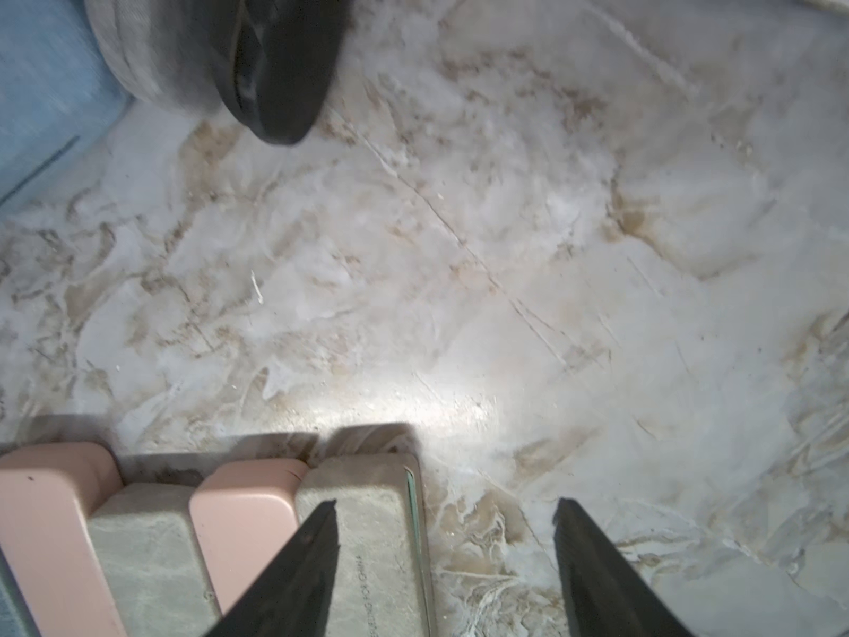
[request] Side offset from my fingertips to the pink case located at <242, 502>?
[reply] Laterally, the pink case located at <242, 502> lies away from the gripper tips by 0.125 meters to the left.
[request] Range to the pink case located at <242, 502>?
[reply] The pink case located at <242, 502> is at a depth of 0.214 meters.
